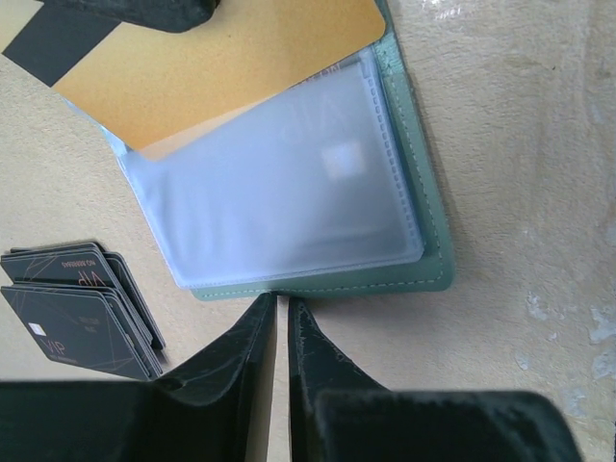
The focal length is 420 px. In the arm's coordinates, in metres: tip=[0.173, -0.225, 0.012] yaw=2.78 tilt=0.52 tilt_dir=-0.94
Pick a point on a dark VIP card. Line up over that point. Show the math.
Dark VIP card: pixel (72, 326)
Going straight down, the gripper lands at: (287, 295)
Offset right in the picture ≈ -0.118 m
Offset up in the picture ≈ -0.055 m
Picture right, in the arm's axes = (cos(yaw), sin(yaw)) = (cos(2.78), sin(2.78)) = (-0.935, 0.354)
Picture up, in the arm's axes = (-sin(yaw), cos(yaw)) = (-0.354, -0.935)
Move = offset right · picture right + offset up · picture up = -0.118 · (-0.935, 0.354) + (-0.055) · (-0.354, -0.935) = (0.130, 0.010) m
Target = tip + move = (0.173, -0.225) + (0.130, 0.010) = (0.303, -0.215) m
Distance to move = √(0.130² + 0.010²) = 0.130 m
Lined up before moving (within 0.02 m)? 0.130 ≥ 0.02, so no
